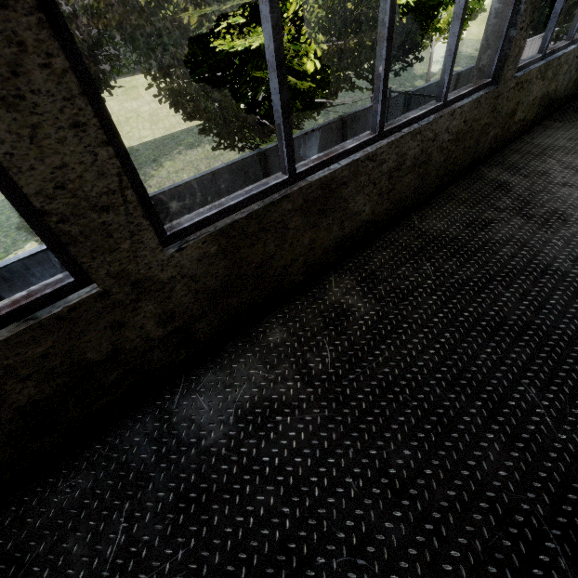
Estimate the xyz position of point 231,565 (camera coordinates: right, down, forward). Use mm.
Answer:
(-261, 1261, 1365)

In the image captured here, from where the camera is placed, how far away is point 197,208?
6.71 meters

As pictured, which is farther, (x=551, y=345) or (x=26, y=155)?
(x=551, y=345)

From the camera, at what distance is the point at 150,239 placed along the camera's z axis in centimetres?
147

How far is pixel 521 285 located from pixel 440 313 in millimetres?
737

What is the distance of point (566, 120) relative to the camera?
4.53m

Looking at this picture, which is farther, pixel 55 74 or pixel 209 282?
pixel 209 282

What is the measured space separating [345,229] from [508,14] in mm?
2549

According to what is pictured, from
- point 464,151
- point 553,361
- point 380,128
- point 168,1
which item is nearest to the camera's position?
point 553,361

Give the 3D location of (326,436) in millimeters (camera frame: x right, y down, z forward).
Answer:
(216, 845, 1708)

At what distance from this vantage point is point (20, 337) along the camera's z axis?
1.31 meters

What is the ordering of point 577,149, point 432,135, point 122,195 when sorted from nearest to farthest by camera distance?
point 122,195 → point 432,135 → point 577,149

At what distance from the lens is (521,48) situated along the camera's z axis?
300cm

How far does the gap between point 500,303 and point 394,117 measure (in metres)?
9.51

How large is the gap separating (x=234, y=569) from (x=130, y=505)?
645mm

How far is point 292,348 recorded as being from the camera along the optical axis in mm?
2156

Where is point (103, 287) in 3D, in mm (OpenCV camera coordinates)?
(-892, -8, 1439)

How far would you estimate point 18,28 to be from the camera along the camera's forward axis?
0.90 meters

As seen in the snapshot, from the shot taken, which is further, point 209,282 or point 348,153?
point 348,153

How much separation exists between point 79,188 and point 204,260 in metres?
0.69

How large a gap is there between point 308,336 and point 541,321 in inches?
64.6

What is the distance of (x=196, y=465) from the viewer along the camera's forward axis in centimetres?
168

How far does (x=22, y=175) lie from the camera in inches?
41.8
